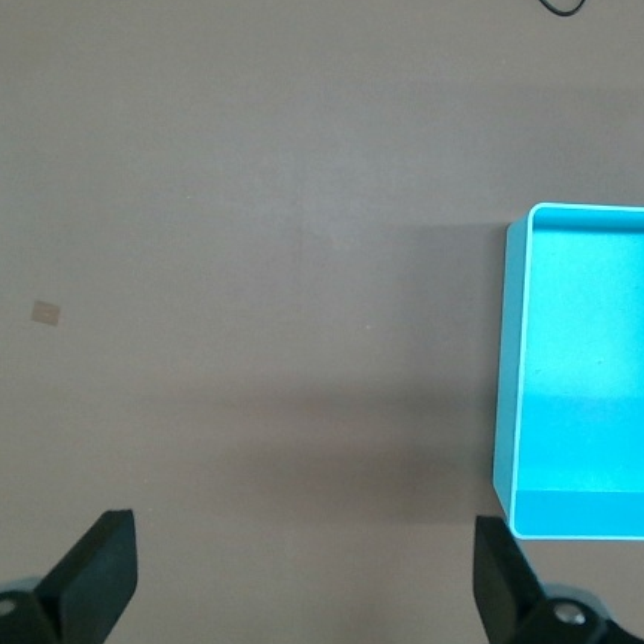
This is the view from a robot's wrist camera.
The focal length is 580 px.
The empty bin seen at column 512, row 392, left or right of the fingertips, and how much? No need to be exact. 0.18 m right or so.
